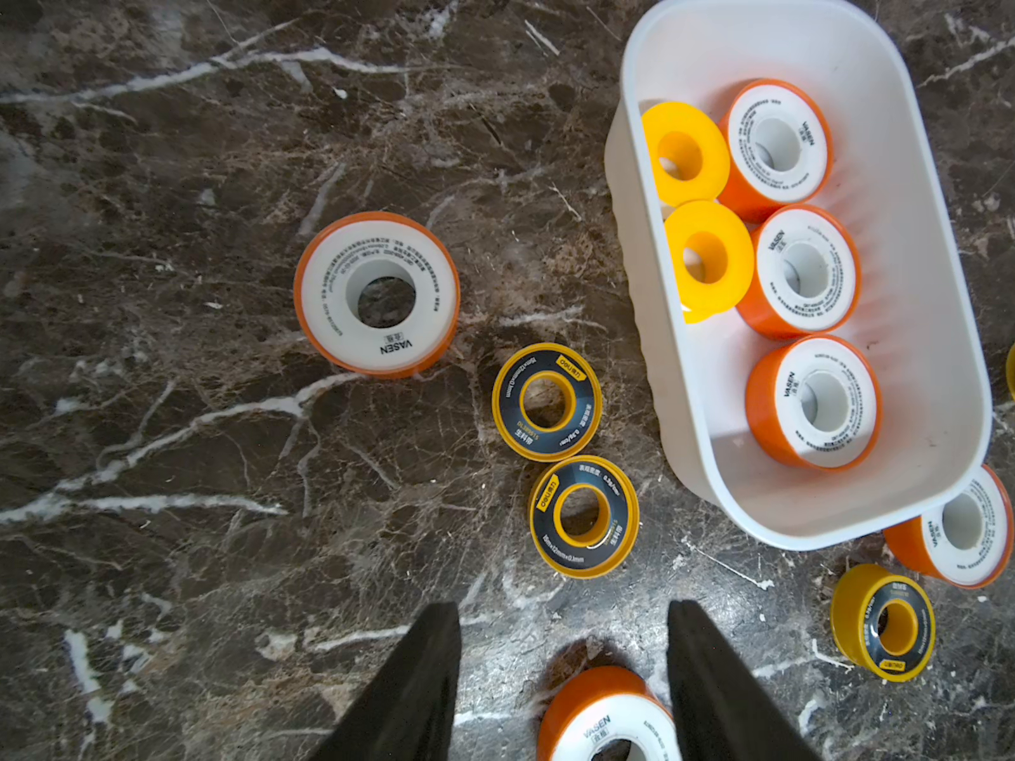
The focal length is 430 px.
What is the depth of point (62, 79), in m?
0.199
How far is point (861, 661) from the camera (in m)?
0.241
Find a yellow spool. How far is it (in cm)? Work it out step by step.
Location: (876, 598)
Edges: (861, 665), (905, 577)
Span in pixels = √((905 − 861)² + (665 − 577)²) = 98 px
True span ≈ 5.3 cm
Depth = focal length × true span / span in pixels = 430 × 5.3 / 98 = 23.3 cm
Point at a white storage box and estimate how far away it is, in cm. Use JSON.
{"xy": [702, 45], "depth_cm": 23.0}
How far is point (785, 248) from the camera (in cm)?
24.3
